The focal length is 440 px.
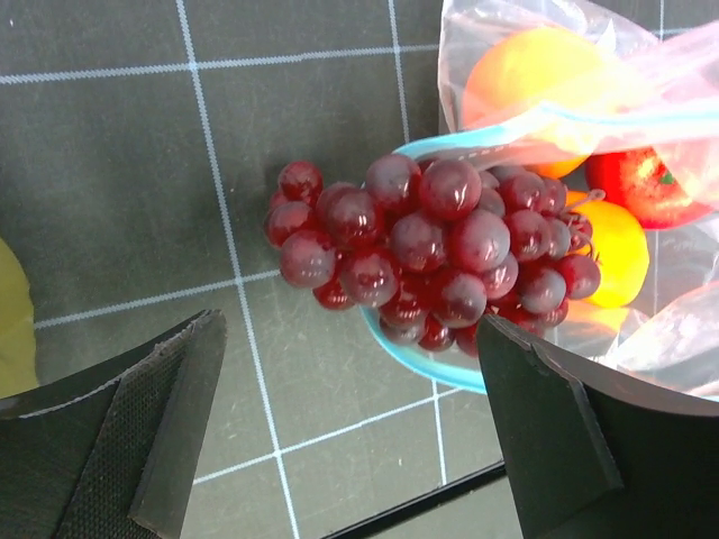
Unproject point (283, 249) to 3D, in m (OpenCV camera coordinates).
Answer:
(-0.027, -0.008, 0.154)

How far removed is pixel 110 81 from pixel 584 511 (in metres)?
0.236

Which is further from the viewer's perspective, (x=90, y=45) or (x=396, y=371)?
(x=396, y=371)

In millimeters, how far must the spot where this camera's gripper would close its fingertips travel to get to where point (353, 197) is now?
44

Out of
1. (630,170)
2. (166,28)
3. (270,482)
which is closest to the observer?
(166,28)

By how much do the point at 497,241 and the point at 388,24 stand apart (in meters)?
0.158

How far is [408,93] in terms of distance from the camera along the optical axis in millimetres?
250

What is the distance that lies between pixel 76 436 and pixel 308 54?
8.29 inches

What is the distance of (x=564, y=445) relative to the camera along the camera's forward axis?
3.52 inches

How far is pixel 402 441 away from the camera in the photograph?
0.293 metres

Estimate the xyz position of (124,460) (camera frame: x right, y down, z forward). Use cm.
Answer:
(-4.6, 3.7, 8.6)

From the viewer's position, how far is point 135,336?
22.3 centimetres

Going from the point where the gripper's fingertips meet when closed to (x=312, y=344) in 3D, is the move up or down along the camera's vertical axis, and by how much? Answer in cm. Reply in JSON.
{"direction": "down", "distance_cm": 2.4}

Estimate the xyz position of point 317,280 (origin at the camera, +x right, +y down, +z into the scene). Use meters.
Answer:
(-0.015, 0.003, 0.154)

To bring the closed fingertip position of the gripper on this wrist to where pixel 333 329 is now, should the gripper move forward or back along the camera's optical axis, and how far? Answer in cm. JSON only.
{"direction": "forward", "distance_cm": 11.1}

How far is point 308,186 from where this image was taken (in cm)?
18.1

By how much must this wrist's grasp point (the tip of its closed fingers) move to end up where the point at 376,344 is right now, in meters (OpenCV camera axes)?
(0.013, 0.026, 0.123)

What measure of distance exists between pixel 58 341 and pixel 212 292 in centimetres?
7.5

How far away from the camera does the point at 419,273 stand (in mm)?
158

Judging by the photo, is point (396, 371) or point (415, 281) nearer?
point (415, 281)

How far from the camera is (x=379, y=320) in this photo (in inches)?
6.98

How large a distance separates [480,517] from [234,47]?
1.145 feet

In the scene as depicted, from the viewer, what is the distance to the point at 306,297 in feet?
0.823

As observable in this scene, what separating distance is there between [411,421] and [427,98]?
204mm

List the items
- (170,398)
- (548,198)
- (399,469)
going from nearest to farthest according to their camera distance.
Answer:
(170,398) → (548,198) → (399,469)

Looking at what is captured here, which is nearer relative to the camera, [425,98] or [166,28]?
[166,28]

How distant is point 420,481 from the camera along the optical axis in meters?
0.304
